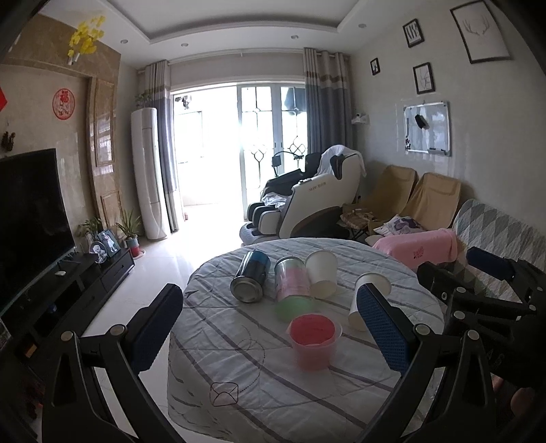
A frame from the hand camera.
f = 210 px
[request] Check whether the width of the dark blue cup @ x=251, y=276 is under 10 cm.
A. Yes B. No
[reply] A
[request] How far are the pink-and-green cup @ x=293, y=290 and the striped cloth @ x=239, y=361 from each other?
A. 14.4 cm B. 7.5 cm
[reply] A
